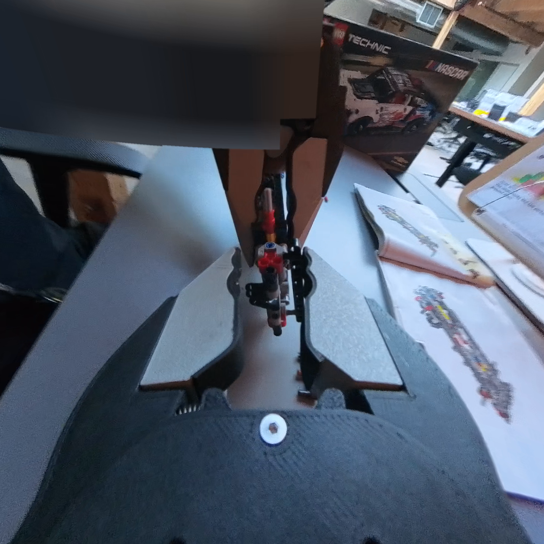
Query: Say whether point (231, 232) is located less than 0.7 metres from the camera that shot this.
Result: yes
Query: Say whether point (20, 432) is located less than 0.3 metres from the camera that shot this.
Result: yes
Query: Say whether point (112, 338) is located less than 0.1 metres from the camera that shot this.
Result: no
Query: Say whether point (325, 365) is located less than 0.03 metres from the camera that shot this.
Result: no
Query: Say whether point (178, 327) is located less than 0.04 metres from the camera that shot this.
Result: no
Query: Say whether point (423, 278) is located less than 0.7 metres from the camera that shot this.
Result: yes
